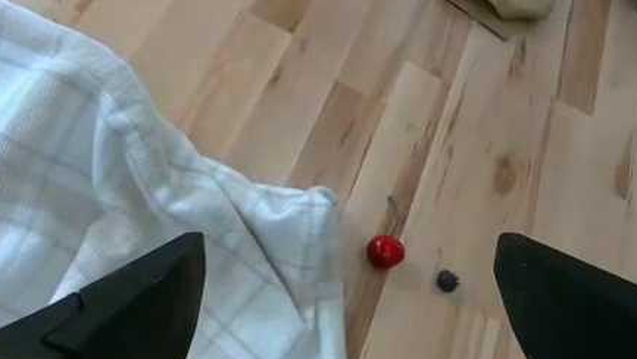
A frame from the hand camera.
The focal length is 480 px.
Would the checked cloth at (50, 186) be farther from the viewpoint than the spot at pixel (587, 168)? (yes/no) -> no
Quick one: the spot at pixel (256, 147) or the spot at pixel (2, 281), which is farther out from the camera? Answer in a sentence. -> The spot at pixel (256, 147), it's more distant.
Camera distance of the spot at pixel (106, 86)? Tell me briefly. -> About 23.8 cm from the camera.
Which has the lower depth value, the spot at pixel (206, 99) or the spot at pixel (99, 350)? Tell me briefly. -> The spot at pixel (99, 350), by the look of it.
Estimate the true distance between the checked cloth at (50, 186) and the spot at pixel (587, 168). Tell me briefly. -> approx 39.4 cm
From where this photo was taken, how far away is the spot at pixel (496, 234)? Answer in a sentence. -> The depth is 35.2 cm.
